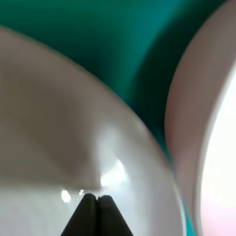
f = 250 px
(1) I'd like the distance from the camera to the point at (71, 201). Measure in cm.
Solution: 10.2
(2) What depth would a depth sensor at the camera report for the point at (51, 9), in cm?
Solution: 8.5
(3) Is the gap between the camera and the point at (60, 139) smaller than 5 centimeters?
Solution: no
